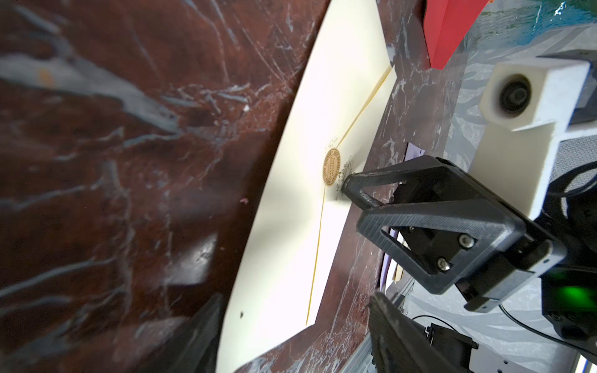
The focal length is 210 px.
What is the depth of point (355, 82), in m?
0.149
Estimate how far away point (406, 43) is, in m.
0.209
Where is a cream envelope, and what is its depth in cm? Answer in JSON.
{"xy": [349, 78], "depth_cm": 14.1}
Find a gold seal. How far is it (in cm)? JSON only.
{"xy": [332, 157], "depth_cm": 14.6}
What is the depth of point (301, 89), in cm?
10.9
